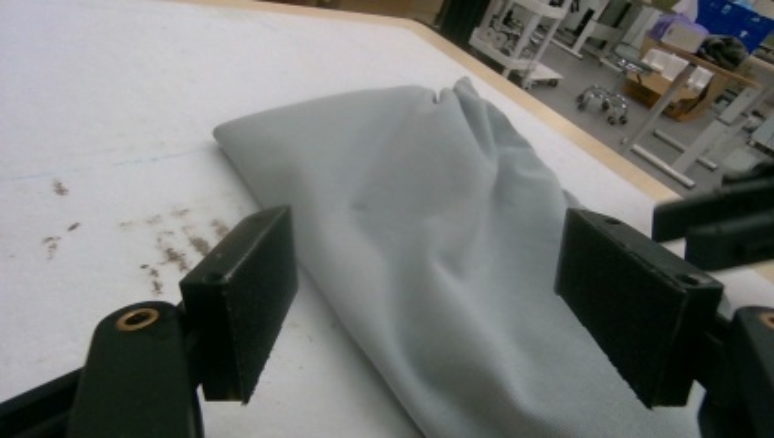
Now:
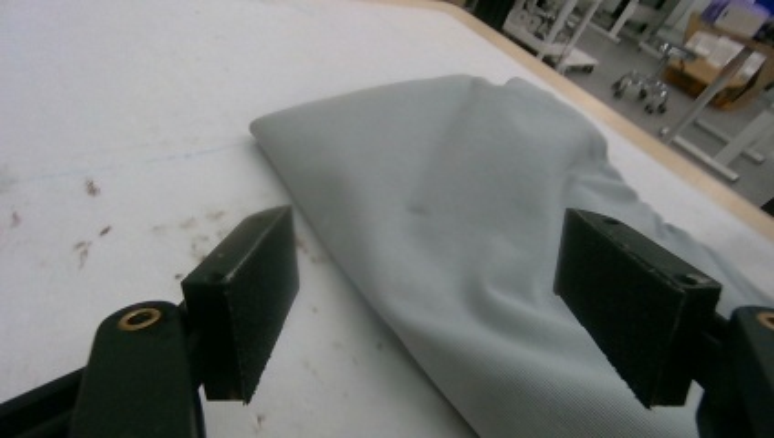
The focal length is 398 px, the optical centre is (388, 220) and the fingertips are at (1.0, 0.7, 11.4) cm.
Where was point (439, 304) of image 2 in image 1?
[381, 288]
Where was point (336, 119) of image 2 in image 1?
[294, 123]
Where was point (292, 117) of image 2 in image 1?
[254, 123]
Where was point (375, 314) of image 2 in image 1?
[329, 298]
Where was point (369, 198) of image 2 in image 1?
[324, 193]
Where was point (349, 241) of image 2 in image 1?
[305, 232]
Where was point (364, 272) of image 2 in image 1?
[315, 261]
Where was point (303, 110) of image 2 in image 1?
[265, 116]
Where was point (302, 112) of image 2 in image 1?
[263, 118]
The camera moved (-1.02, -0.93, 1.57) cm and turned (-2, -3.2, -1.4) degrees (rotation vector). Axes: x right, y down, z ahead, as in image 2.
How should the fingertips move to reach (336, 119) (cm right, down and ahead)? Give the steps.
Same point in image 1: (294, 123)
Lens distortion: small
Corrected for the turn = (294, 123) rotated by (2, 3.2, 1.4) degrees = (319, 107)
Shift in x = 319 − 336 = -17 px
Pixels from centre = 319 − 388 = -69 px
Depth = (focal length × move right − pixels from centre × move ahead) ÷ shift = (398 × (-1.02) − (-69) × 1.57) ÷ (-17) = (-405.96 − (-108.33)) ÷ (-17) = -297.63 ÷ (-17) = 17.5 cm
Right of the camera = (x − centre x) × depth ÷ focal length = (336 − 388) × 17.5 ÷ 398 = -2.3 cm
Down from the camera = (y − centre y) × depth ÷ focal length = (119 − 220) × 17.5 ÷ 398 = -4.4 cm
Offset = (right, down, depth) − fingertips = (-2.3, -4.4, 17.5) − (1.0, 0.7, 11.4) = (-3.3, -5.1, 6.1) cm
Between the fingers? no
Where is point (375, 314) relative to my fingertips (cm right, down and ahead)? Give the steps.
Same point in image 1: (329, 298)
Lens distortion: small
Corrected for the turn = (329, 298) rotated by (2, 3.2, 1.4) degrees = (350, 282)
Shift in y = 282 − 314 = -32 px
Pixels from centre = 282 − 220 = 62 px
Depth = (focal length × move down − pixels from centre × move ahead) ÷ shift = (398 × (-0.93) − 62 × 1.57) ÷ (-32) = (-370.14 − 97.34) ÷ (-32) = -467.48 ÷ (-32) = 14.6 cm
Right of the camera = (x − centre x) × depth ÷ focal length = (375 − 388) × 14.6 ÷ 398 = -0.5 cm
Down from the camera = (y − centre y) × depth ÷ focal length = (314 − 220) × 14.6 ÷ 398 = 3.4 cm
Offset = (right, down, depth) − fingertips = (-0.5, 3.4, 14.6) − (1.0, 0.7, 11.4) = (-1.5, 2.7, 3.2) cm
Between the fingers? no
